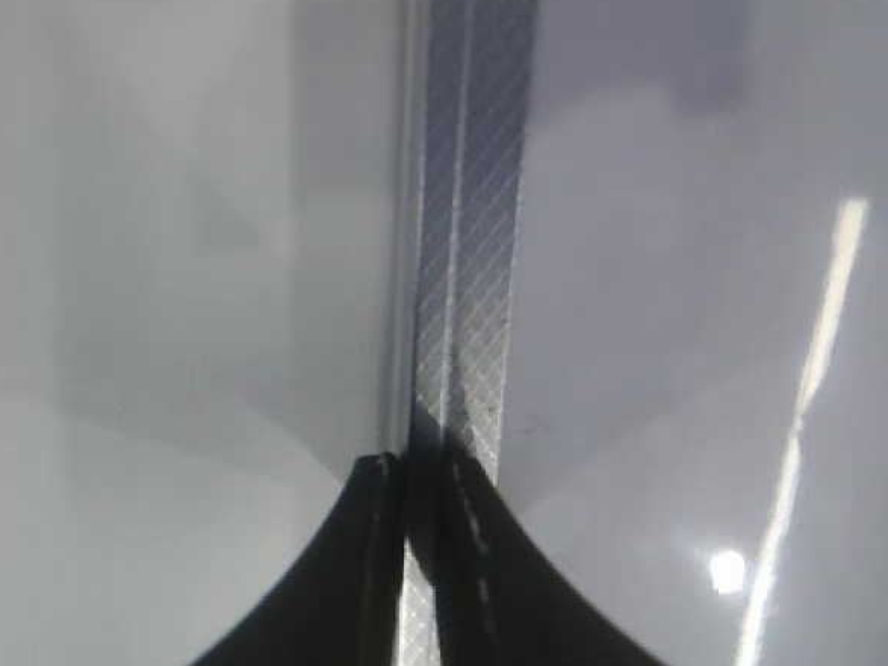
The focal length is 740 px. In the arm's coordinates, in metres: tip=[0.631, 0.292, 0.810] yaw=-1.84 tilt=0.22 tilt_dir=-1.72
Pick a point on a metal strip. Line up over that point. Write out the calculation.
Metal strip: pixel (472, 28)
Going straight down, the gripper lands at: (396, 472)
Error right in the image ≈ 0.011 m
Error up in the image ≈ 0.077 m
Image right, in the arm's axes = (cos(yaw), sin(yaw)) = (cos(-1.84), sin(-1.84)) = (-0.266, -0.964)
Image up, in the arm's axes = (-sin(yaw), cos(yaw)) = (0.964, -0.266)
Move = error right × image right + error up × image up = 0.011 × (-0.266, -0.964) + 0.077 × (0.964, -0.266) = (0.071, -0.031) m
Goal = tip + move = (0.631, 0.292) + (0.071, -0.031) = (0.702, 0.261) m
Distance to move = √(0.071² + (-0.031)²) = 0.077 m
Lined up to begin with (within 0.02 m)? 0.077 ≥ 0.02, so no
